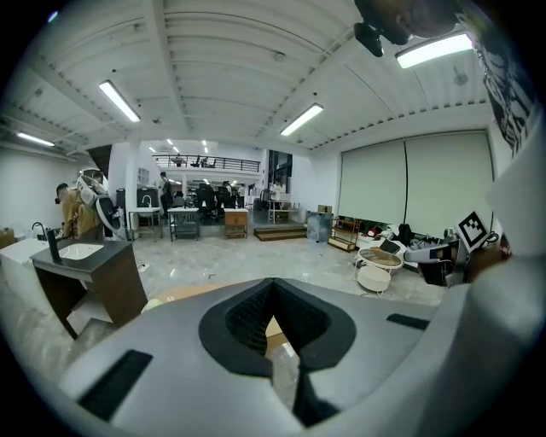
Distance from camera: which is greater, point (335, 198) or point (326, 247)?
A: point (335, 198)
B: point (326, 247)
A: point (335, 198)

How far back from the lens is point (205, 207)?
A: 12 ft
B: 25 ft
C: 6 ft
D: 52 ft
A: 12 ft

Tell me whether point (336, 275) is closer to the camera than point (314, 171).
A: No
B: Yes
B: Yes

Does point (229, 197) appear deeper in the image than point (196, 227)?
A: No
B: Yes
B: Yes

how far point (314, 171) from point (335, 198)
A: 3 ft
B: 4 ft
B: 4 ft

How far apart, point to point, are point (326, 247) and point (205, 207)?
A: 6 ft
B: 12 ft
B: 12 ft

